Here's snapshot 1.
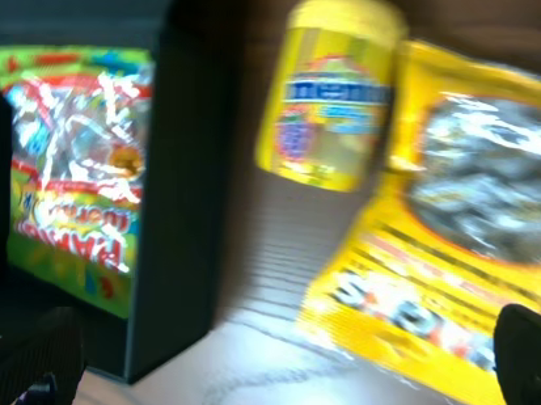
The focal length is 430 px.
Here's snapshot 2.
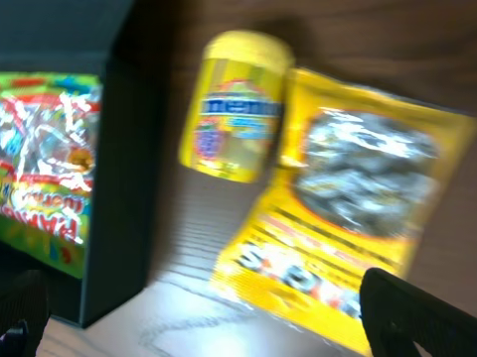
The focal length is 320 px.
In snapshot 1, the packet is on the left.
